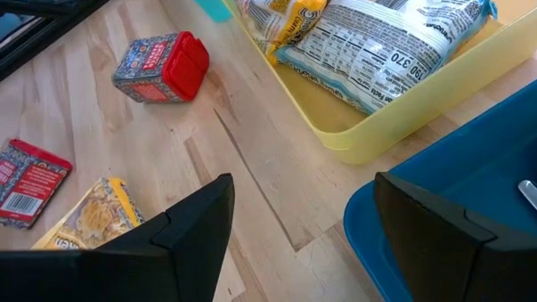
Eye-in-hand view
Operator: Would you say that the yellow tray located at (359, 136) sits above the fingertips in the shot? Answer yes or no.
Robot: Yes.
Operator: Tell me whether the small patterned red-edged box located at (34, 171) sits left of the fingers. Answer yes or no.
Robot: Yes.
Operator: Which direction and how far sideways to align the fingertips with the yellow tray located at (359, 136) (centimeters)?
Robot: Right 3.3cm.
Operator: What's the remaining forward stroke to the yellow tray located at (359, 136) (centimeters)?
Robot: ~6.1cm.
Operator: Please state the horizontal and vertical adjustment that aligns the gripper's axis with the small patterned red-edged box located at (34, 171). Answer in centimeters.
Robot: Left 27.3cm; down 8.2cm.
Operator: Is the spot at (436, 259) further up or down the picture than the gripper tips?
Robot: Down.
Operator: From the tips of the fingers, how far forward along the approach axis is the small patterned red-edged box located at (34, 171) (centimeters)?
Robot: ~17.4cm.
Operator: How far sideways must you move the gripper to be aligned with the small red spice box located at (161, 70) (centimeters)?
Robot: Left 13.0cm.
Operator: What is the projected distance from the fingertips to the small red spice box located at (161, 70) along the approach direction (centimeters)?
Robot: ~19.2cm.
